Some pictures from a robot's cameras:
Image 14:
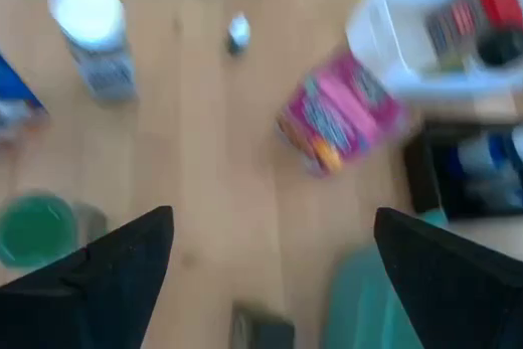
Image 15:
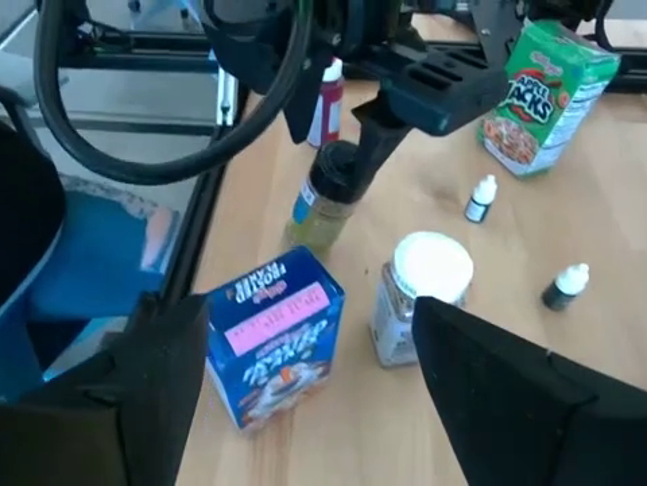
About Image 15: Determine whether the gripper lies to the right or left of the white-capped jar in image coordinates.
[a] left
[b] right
[a] left
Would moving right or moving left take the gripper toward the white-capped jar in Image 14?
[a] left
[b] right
[a] left
